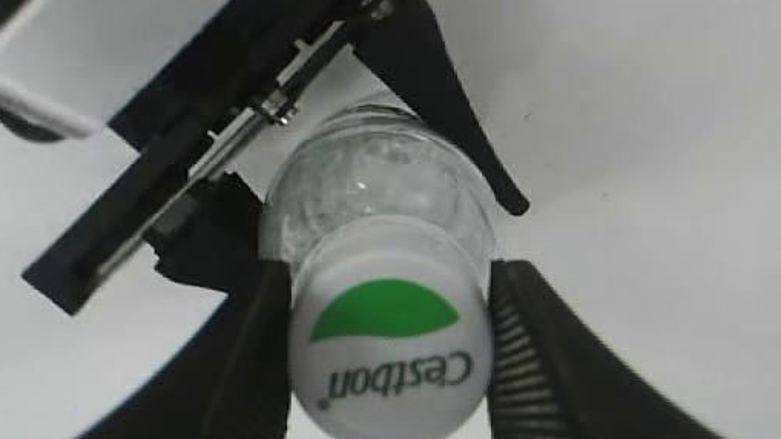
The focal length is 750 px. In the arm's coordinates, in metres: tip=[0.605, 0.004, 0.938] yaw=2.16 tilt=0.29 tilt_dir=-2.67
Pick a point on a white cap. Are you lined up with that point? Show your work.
White cap: at (388, 350)
Spot straight below the gripper: (392, 318)
Error right in the image ≈ -0.001 m
Error up in the image ≈ 0.001 m
Image right, in the arm's axes = (cos(yaw), sin(yaw)) = (cos(2.16), sin(2.16)) = (-0.556, 0.831)
Image up, in the arm's axes = (-sin(yaw), cos(yaw)) = (-0.831, -0.556)
Move = error right * image right + error up * image up = -0.001 * (-0.556, 0.831) + 0.001 * (-0.831, -0.556) = (0.000, -0.001) m
Goal = tip + move = (0.605, 0.004) + (0.000, -0.001) = (0.605, 0.003) m
Distance to move = sqrt(0.000^2 + (-0.001)^2) = 0.001 m
Lined up (within 0.02 m)? 0.001 < 0.02, so yes
